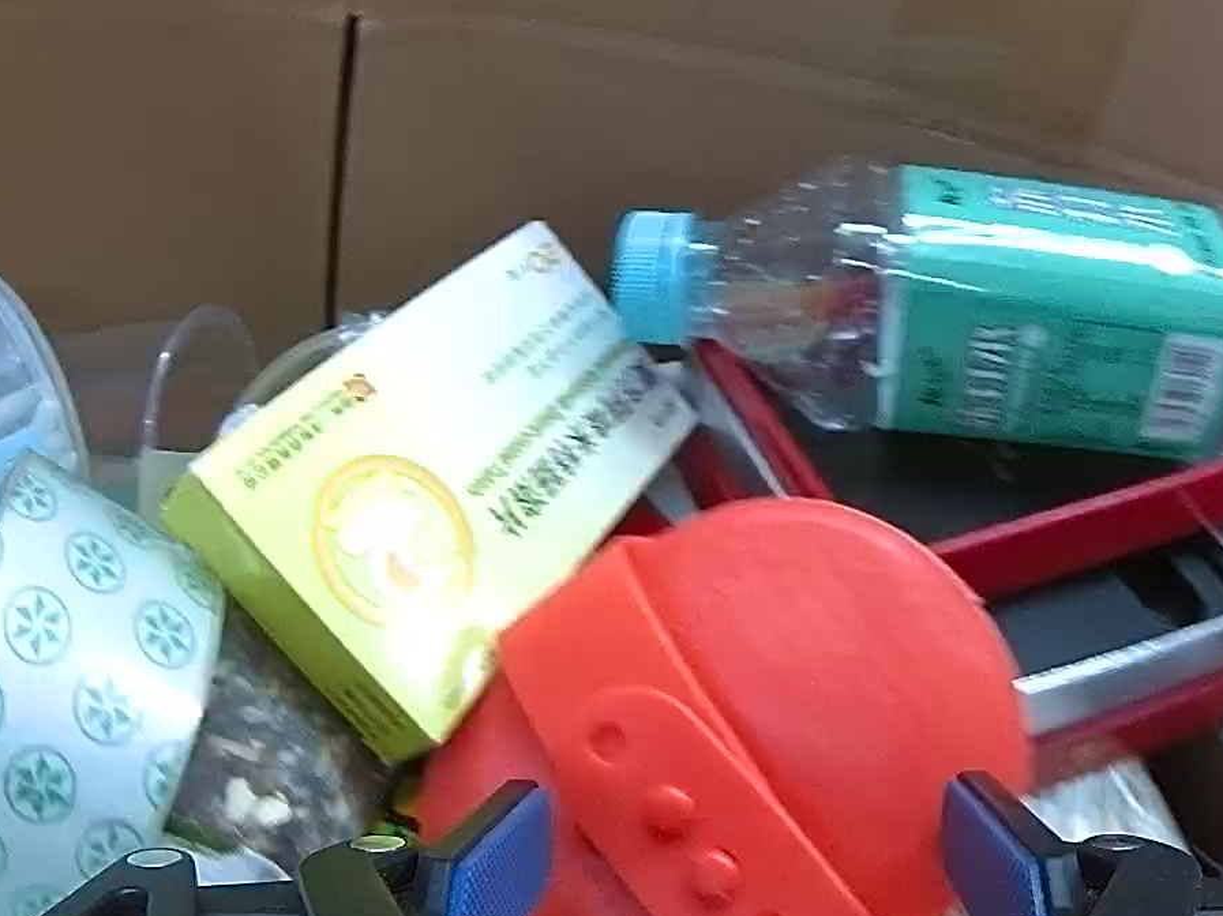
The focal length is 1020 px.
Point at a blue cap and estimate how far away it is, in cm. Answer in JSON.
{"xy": [648, 281], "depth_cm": 21.8}
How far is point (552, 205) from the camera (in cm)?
25.9
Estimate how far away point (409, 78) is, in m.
0.23
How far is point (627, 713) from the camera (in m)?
0.17
